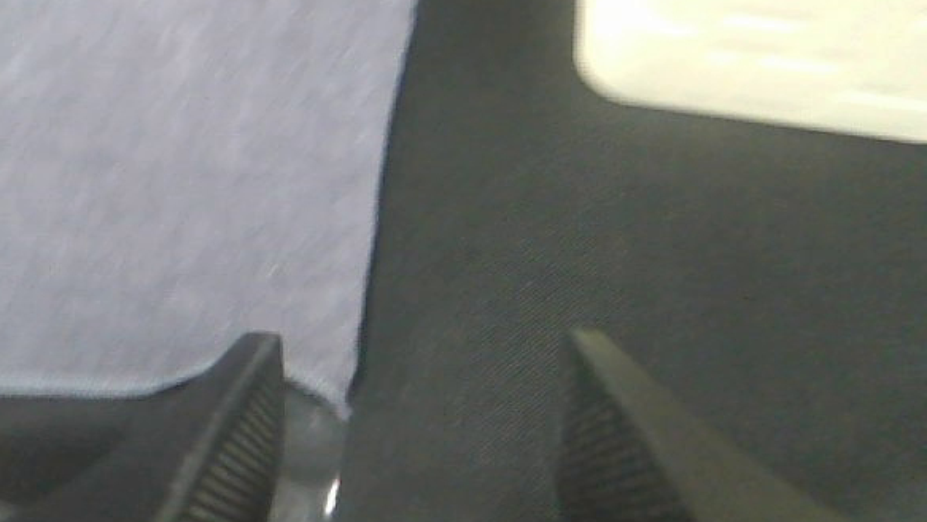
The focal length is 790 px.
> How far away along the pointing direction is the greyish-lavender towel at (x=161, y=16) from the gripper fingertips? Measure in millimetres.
357 millimetres
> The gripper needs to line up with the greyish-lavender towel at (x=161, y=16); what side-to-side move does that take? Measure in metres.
left 0.138 metres
